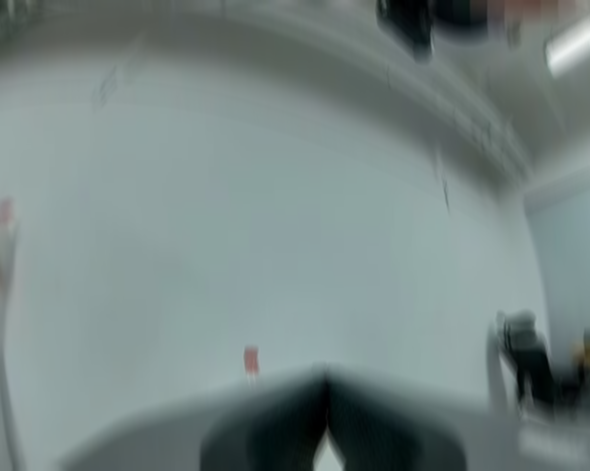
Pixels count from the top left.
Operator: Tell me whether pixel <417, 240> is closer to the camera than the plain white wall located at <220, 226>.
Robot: no
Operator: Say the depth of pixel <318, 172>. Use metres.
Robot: 1.147m
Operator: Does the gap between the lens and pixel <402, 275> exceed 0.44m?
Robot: yes
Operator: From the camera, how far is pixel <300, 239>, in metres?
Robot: 0.968m
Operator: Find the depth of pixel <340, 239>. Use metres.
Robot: 1.037m
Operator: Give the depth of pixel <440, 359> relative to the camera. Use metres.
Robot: 0.972m
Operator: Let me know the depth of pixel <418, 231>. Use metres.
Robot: 1.257m
